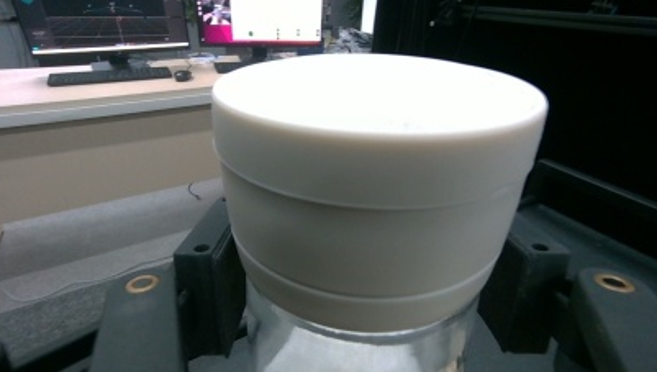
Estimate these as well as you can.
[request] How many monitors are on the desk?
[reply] Two monitors
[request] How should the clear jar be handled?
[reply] Grip it gently around the sides and keep it upright so it doesn't slip or crack.
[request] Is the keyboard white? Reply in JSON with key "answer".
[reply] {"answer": "no"}
[request] How far do you reckon the broad white lid near [380, 146] is from the spot at [320, 17]?
[reply] Approximately 195.0 cm
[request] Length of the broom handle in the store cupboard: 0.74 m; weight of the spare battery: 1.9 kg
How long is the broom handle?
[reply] 0.74 m
